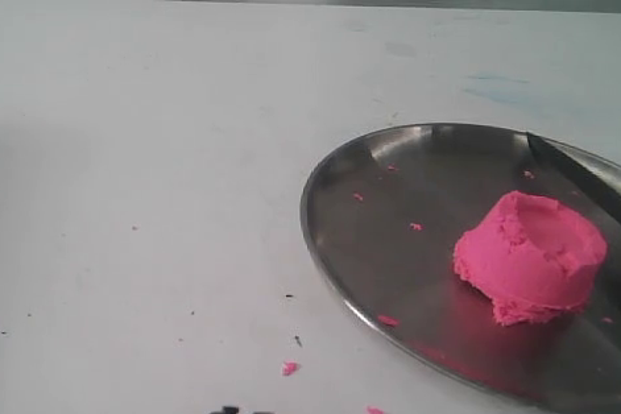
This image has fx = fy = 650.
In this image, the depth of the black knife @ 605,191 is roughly 45 cm.
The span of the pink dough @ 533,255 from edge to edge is 7 cm.
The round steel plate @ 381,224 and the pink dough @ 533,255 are 10 cm apart.
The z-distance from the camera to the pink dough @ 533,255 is 33 cm.
